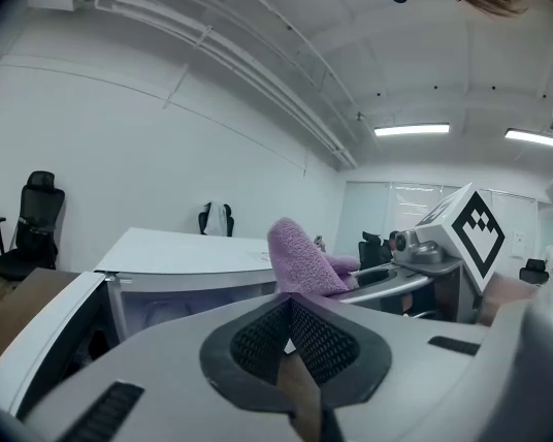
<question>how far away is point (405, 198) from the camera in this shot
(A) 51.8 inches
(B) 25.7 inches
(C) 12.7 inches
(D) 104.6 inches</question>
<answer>D</answer>
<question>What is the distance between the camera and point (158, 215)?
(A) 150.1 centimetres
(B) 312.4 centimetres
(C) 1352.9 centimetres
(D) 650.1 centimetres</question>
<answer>A</answer>
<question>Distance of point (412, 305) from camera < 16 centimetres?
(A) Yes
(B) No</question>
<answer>A</answer>
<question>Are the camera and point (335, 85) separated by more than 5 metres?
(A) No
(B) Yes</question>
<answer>A</answer>
